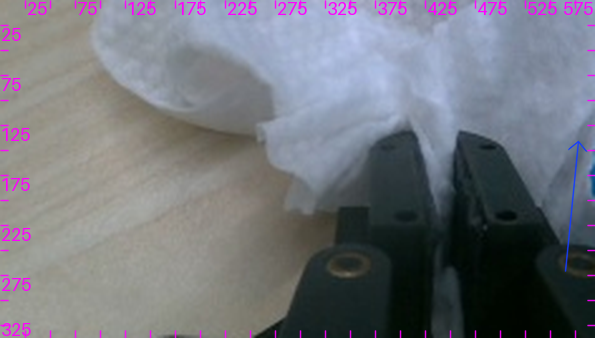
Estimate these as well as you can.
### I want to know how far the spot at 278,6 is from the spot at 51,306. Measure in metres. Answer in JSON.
{"result_m": 0.065}

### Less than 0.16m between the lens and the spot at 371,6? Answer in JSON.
{"result": true}

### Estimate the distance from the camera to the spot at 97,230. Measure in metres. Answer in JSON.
{"result_m": 0.106}

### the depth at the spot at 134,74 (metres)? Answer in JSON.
{"result_m": 0.104}

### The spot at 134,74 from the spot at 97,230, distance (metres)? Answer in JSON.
{"result_m": 0.029}

